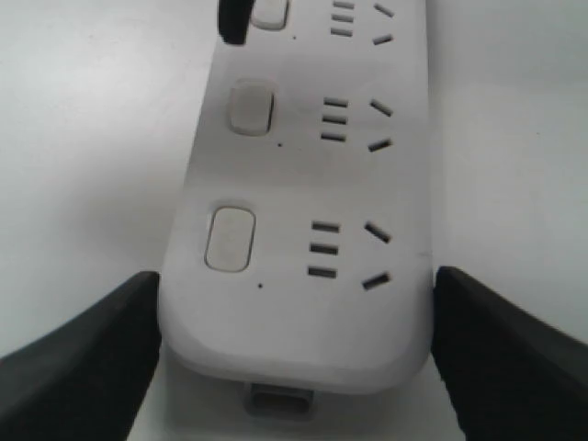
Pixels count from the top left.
Horizontally, the end switch is offset from the gripper to the left.
In the gripper frame, the vertical correction needed to align with the end switch is two centimetres up.
The depth at the end switch is twelve centimetres.
